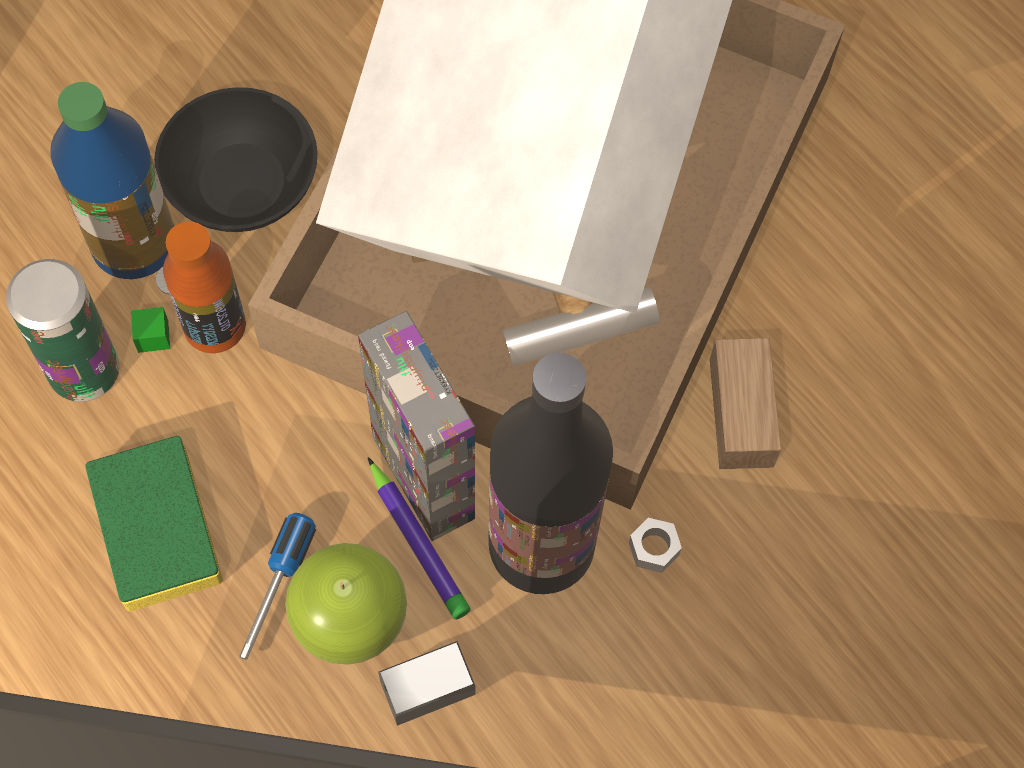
<question>i need the depth for the marker at x=420, y=544
Options: 5.79 meters | 3.50 meters | 1.28 meters | 2.11 meters</question>
<answer>1.28 meters</answer>
<question>What's the camera depth reading for pixel x=451, y=624?
Options: 0.70 meters | 2.29 meters | 0.39 meters | 1.27 meters</question>
<answer>1.27 meters</answer>
<question>Estimate the camera's range to the block at x=744, y=403.
Options: 0.71 meters | 1.30 meters</question>
<answer>1.30 meters</answer>
<question>Depth estimate for the screwdriver at x=282, y=565, please.
Options: 0.72 meters | 1.26 meters</question>
<answer>1.26 meters</answer>
<question>I need the depth offset of pixel x=294, y=505 relative to pixel x=569, y=452, please.
Options: 0.22 meters | 0.41 meters</question>
<answer>0.22 meters</answer>
<question>For my depth test, please say which of pixel x=434, y=299 and pixel x=427, y=444 is the farther object.
Options: pixel x=427, y=444 | pixel x=434, y=299</question>
<answer>pixel x=434, y=299</answer>
<question>How long would a straight line from the marker at x=420, y=544 to the block at x=744, y=403 be?
Options: 0.76 meters | 0.53 meters | 0.36 meters | 0.25 meters</question>
<answer>0.25 meters</answer>
<question>What's the depth of pixel x=671, y=386 in this frame?
Options: 1.26 meters | 1.80 meters</question>
<answer>1.26 meters</answer>
